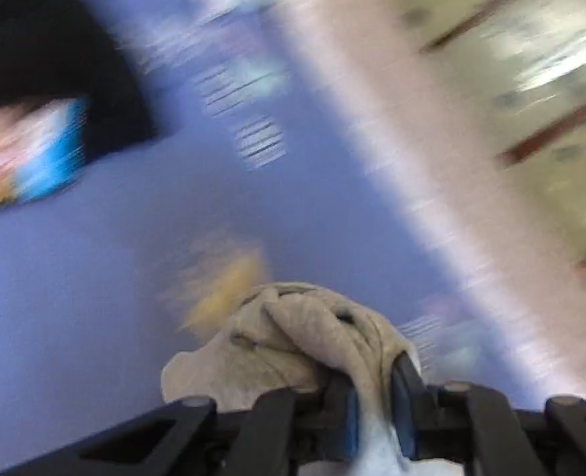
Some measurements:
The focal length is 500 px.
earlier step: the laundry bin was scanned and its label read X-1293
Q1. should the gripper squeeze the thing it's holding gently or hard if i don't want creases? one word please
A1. gently

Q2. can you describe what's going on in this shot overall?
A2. a dark gripper is holding a bunched-up piece of greyish fabric over a blue surface with some printed patterns on it. there's a black item with a colourful patch at the upper left, and a pale strip runs along the right side. most of the background is blurry, as if the camera was moving.

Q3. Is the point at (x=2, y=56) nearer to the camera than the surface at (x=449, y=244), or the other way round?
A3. The point at (x=2, y=56).

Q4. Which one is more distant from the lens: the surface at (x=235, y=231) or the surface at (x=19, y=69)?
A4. The surface at (x=235, y=231).

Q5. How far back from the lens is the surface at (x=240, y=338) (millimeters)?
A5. About 157 mm.

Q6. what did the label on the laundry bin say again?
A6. it said X-1293

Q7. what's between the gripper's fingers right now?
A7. a bunched-up piece of greyish cloth is between the fingers.

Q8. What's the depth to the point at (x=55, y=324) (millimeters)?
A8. About 328 mm.

